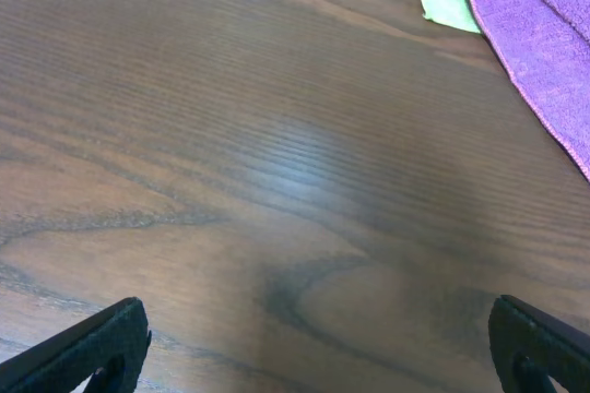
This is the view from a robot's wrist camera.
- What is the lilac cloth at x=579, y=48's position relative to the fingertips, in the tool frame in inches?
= 8.7 right, 2.4 up, 9.7 forward
